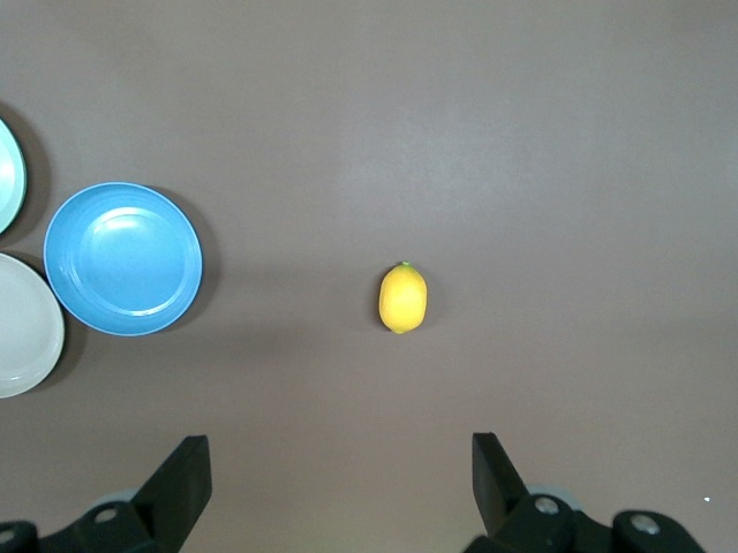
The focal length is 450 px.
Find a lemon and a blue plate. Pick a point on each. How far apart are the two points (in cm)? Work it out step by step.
Lemon: pixel (404, 293), depth ≈ 56.0 cm
Blue plate: pixel (121, 247), depth ≈ 57.8 cm
Offset in the image plane ≈ 37.1 cm
Depth offset = 57.8 - 56.0 = 1.8 cm
Straight-line distance = sqrt(offset in the image plane^2 + depth offset^2) = sqrt(37.1^2 + 1.8^2) = 37.1 cm
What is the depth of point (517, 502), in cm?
11.1
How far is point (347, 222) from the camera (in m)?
0.60
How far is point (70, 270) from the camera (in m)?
0.57
